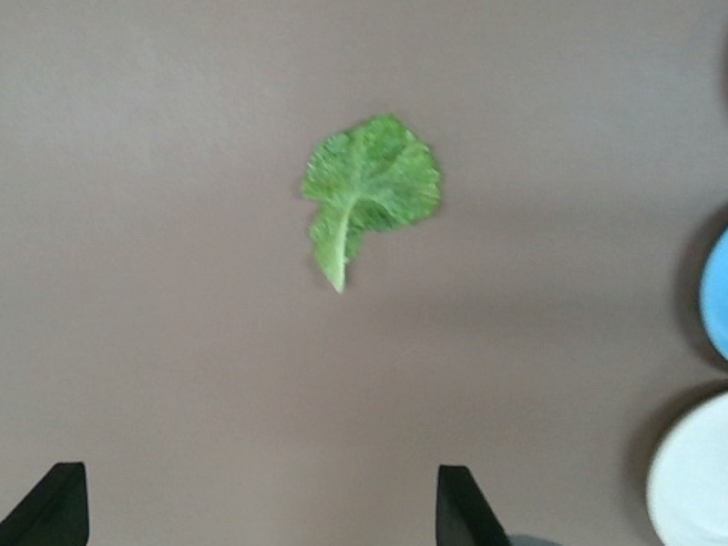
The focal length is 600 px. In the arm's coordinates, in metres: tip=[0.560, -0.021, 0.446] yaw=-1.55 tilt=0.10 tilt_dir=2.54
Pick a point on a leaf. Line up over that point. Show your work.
Leaf: pixel (371, 177)
Spot straight below the gripper: (314, 261)
Error right in the image ~ 0.057 m
Error up in the image ~ 0.084 m
Image right, in the arm's axes = (cos(yaw), sin(yaw)) = (cos(-1.55), sin(-1.55)) = (0.021, -1.000)
Image up, in the arm's axes = (-sin(yaw), cos(yaw)) = (1.000, 0.021)
Move = error right * image right + error up * image up = 0.057 * (0.021, -1.000) + 0.084 * (1.000, 0.021) = (0.085, -0.055) m
Goal = tip + move = (0.560, -0.021) + (0.085, -0.055) = (0.645, -0.076) m
Distance to move = sqrt(0.085**2 + (-0.055)**2) = 0.101 m
Lined up before moving (within 0.02 m)? 0.101 >= 0.02, so no
